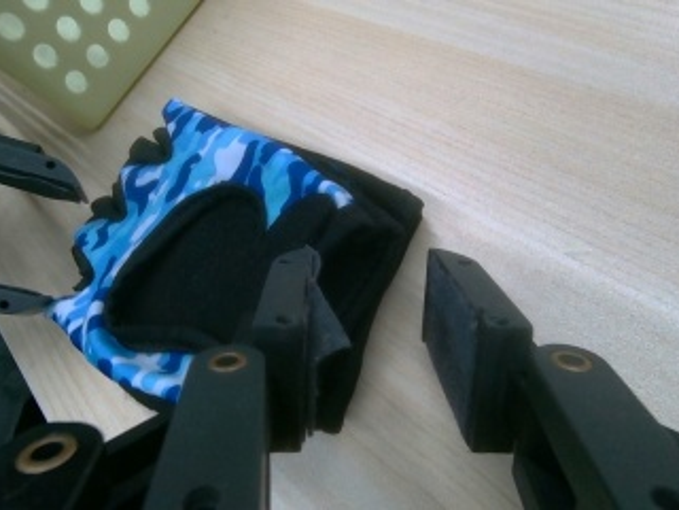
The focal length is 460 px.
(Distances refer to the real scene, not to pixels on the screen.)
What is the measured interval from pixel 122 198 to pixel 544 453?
149 mm

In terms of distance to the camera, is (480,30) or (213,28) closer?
(480,30)

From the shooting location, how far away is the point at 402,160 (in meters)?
0.15

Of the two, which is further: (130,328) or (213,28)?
(213,28)

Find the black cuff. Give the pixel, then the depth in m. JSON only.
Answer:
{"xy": [361, 232], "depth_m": 0.100}

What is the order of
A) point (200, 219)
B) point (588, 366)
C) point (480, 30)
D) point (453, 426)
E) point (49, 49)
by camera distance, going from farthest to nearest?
point (49, 49) → point (480, 30) → point (200, 219) → point (453, 426) → point (588, 366)

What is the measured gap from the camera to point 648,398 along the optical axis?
103mm

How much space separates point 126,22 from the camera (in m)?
0.20

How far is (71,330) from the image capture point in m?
0.13

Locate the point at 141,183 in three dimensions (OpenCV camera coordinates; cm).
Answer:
(-6.9, -2.5, 15.8)

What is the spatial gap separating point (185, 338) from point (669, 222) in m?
0.12

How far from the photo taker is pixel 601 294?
0.374 ft

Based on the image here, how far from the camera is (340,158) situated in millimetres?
160

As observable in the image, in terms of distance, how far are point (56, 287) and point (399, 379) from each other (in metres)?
0.15

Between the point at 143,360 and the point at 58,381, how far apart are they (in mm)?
84

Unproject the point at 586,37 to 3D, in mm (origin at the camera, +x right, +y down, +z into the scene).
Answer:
(76, -67, 143)

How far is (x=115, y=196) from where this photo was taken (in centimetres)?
16.2

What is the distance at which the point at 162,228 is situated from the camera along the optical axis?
0.452 ft
